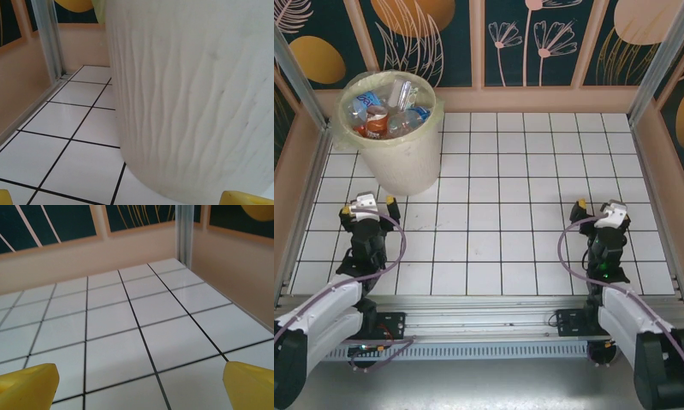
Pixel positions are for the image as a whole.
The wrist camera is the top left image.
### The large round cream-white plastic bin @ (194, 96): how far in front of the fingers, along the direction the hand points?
Approximately 2.9in.

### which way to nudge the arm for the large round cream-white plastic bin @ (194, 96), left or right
Right.

